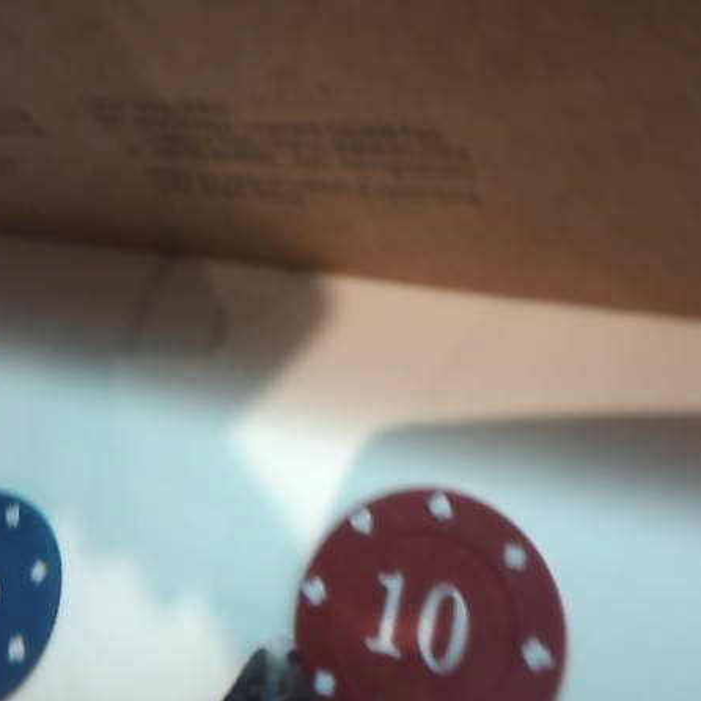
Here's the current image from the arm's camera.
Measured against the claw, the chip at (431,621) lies right.
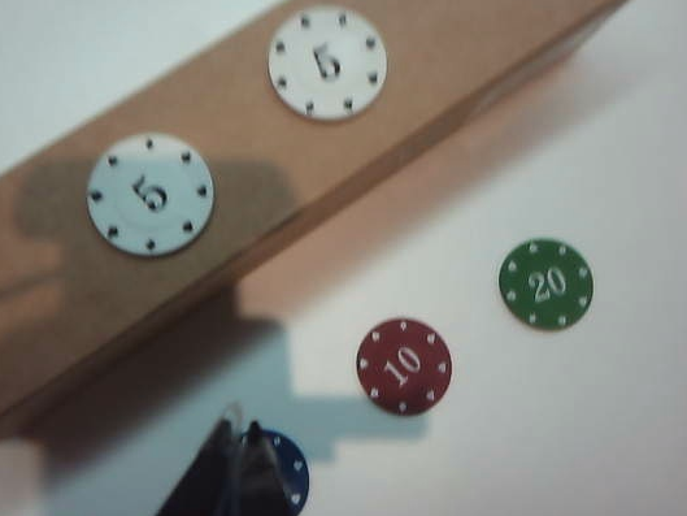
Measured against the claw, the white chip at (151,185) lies left.
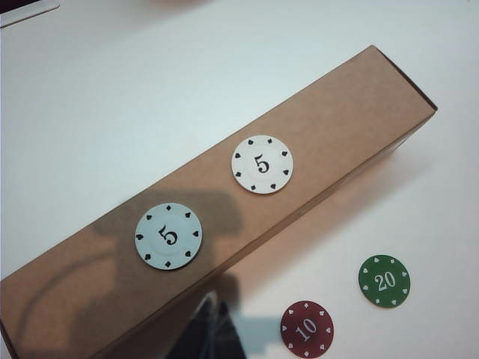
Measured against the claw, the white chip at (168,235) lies left.
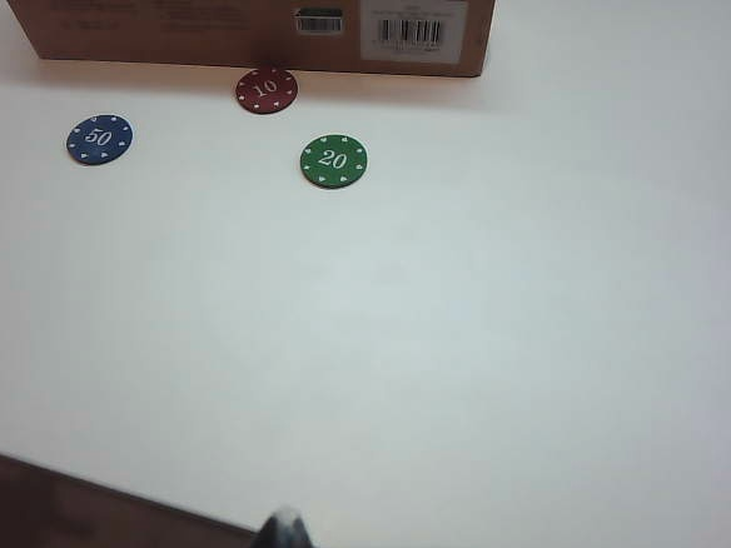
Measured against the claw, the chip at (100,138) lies left.
